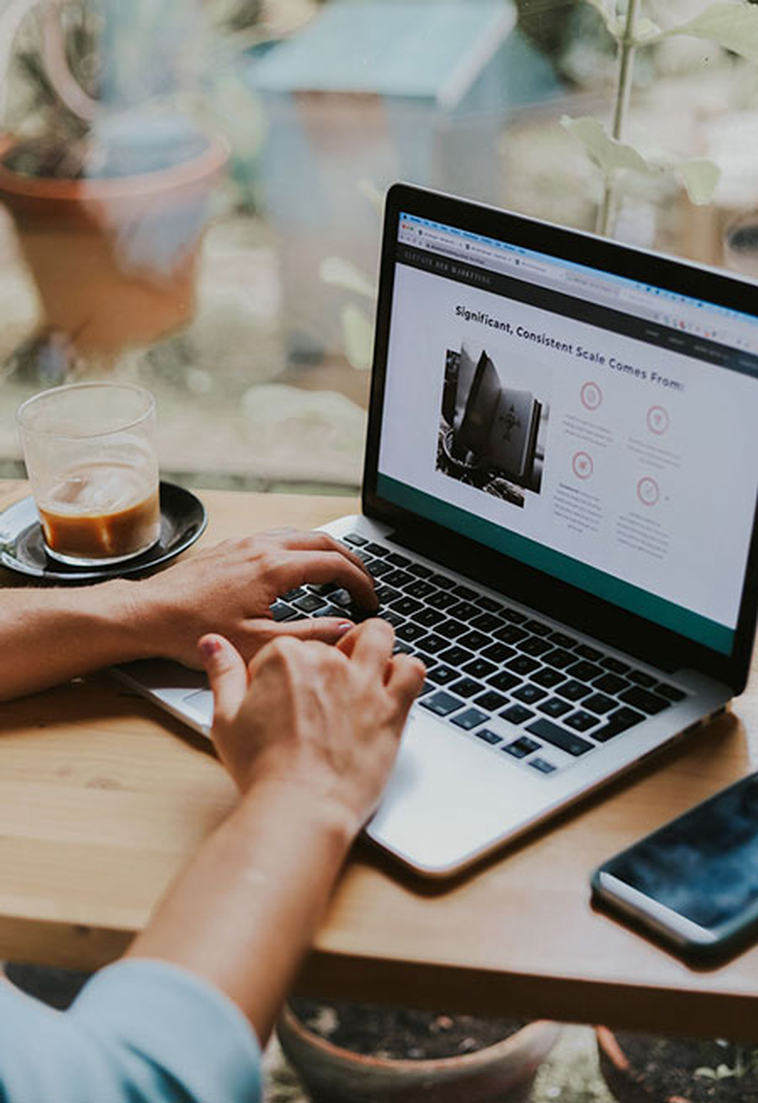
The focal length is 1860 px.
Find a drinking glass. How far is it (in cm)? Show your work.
Pixel: (93, 470)
Endpoints: (80, 383), (105, 564)
Size in pixels = sqrt((105 - 80)**2 + (564 - 383)**2) = 183 px
Physical size ~ 11.1 cm
Distance = focal length * physical size / size in pixels = 1860 * 11.1 / 183 = 112.8 cm
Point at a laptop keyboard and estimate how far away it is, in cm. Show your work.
Pixel: (494, 664)
Endpoints: (302, 586), (629, 728)
Size in pixels = sqrt((629 - 302)**2 + (728 - 586)**2) = 357 px
Physical size ~ 19.2 cm
Distance = focal length * physical size / size in pixels = 1860 * 19.2 / 357 = 100.0 cm
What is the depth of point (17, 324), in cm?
143.6
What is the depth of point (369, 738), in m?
0.909
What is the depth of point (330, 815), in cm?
86.8
